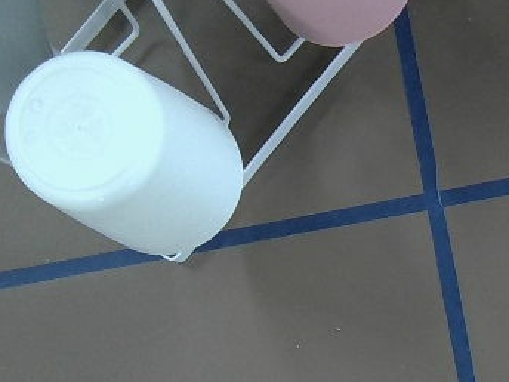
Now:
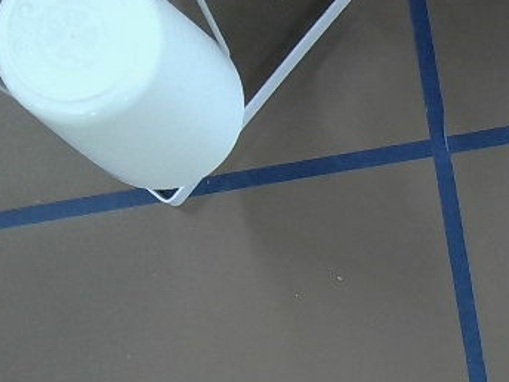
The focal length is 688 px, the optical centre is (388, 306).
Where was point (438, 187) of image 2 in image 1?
[432, 239]
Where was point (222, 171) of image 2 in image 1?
[224, 230]
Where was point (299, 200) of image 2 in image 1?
[299, 255]
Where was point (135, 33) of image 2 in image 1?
[139, 124]
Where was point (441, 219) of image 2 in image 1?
[436, 271]
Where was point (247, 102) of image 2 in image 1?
[247, 165]
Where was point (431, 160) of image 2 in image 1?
[425, 214]
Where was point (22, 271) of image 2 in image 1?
[33, 328]
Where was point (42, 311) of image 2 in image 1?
[52, 366]
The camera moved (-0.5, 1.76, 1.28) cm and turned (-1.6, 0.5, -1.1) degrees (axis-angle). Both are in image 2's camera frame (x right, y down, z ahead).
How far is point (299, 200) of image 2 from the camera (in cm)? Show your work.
Match in image 1: (299, 255)
Lens distortion: small
Corrected for the turn = (299, 255) rotated by (1.6, -0.5, 1.1) degrees = (294, 234)
Shift in y = 234 - 200 = 34 px
Pixels from centre = 234 - 306 = -72 px
Depth = (focal length * move down - pixels from centre * move ahead) / shift = (688 * 1.76 - (-72) * 1.28) / 34 = (1210.88 - (-92.16)) / 34 = 1303.04 / 34 = 38.3 cm
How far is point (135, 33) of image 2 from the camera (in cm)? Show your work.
Match in image 1: (139, 124)
Lens distortion: small
Corrected for the turn = (139, 124) rotated by (1.6, -0.5, 1.1) degrees = (134, 98)
Shift in y = 98 - 33 = 65 px
Pixels from centre = 98 - 306 = -208 px
Depth = (focal length * move down - pixels from centre * move ahead) / shift = (688 * 1.76 - (-208) * 1.28) / 65 = (1210.88 - (-266.24)) / 65 = 1477.12 / 65 = 22.7 cm
